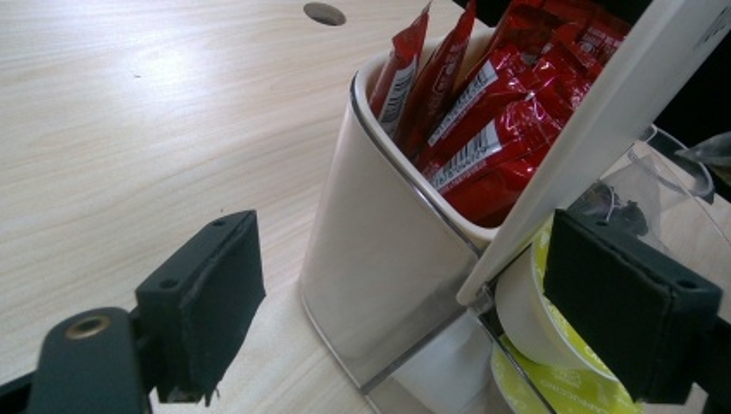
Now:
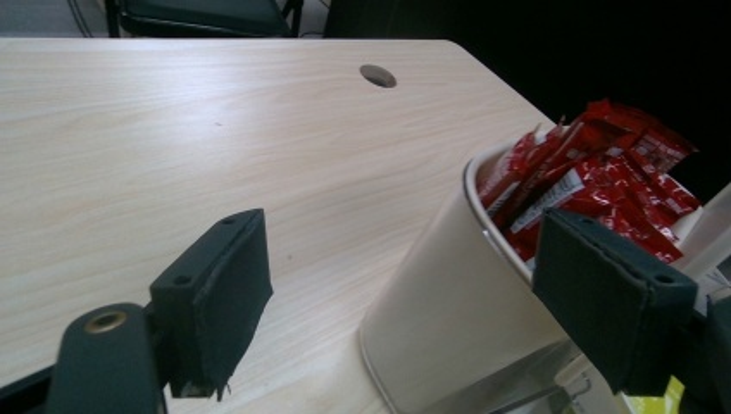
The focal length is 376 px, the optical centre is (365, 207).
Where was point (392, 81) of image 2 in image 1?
[341, 19]
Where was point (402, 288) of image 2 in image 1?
[321, 225]
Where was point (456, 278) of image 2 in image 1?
[358, 201]
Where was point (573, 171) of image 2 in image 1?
[487, 63]
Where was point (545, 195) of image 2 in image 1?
[461, 97]
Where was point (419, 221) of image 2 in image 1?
hidden
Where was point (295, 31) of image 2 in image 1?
out of view
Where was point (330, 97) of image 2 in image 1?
[269, 39]
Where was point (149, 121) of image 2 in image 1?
[53, 77]
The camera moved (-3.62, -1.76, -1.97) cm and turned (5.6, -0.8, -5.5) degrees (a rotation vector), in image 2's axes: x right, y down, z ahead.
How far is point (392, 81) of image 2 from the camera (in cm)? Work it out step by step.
Match in image 1: (341, 19)
Lens distortion: small
Without the rotation = (341, 19) rotated by (-5.6, 0.8, 5.5) degrees = (363, 62)
Shift in x = 363 - 392 = -29 px
Pixels from centre = 363 - 365 = -2 px
Depth = (focal length × move right - pixels from centre × move ahead) / shift = (376 × (-3.62) - (-2) × (-1.97)) / (-29) = (-1361.12 - 3.94) / (-29) = -1365.06 / (-29) = 47.1 cm
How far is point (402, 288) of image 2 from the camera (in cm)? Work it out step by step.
Match in image 1: (321, 225)
Lens distortion: small
Without the rotation = (321, 225) rotated by (-5.6, 0.8, 5.5) degrees = (323, 258)
Shift in x = 323 - 402 = -79 px
Pixels from centre = 323 - 365 = -42 px
Depth = (focal length × move right - pixels from centre × move ahead) / shift = (376 × (-3.62) - (-42) × (-1.97)) / (-79) = (-1361.12 - 82.74) / (-79) = -1443.86 / (-79) = 18.3 cm
